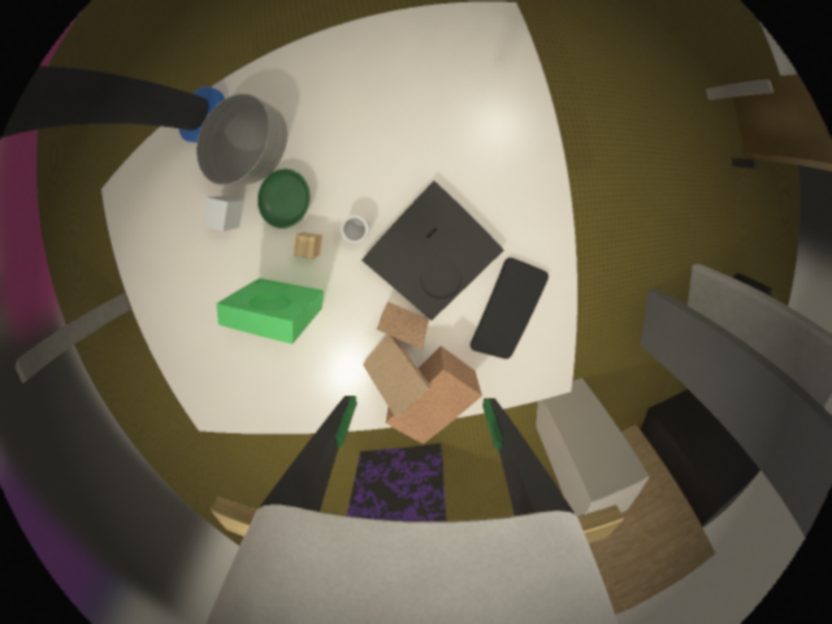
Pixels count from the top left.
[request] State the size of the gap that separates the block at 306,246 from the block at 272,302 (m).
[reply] 0.048 m
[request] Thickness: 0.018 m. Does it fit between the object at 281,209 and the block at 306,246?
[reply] no
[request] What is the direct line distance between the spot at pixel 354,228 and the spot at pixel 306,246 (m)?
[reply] 0.064 m
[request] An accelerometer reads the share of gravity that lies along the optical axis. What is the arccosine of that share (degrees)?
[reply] 23°
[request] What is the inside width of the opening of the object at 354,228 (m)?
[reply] 0.027 m
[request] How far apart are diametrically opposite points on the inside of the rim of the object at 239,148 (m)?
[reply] 0.118 m
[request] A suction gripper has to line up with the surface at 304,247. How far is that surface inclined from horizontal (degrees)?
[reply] 0°
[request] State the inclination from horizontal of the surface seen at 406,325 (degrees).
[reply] 67°
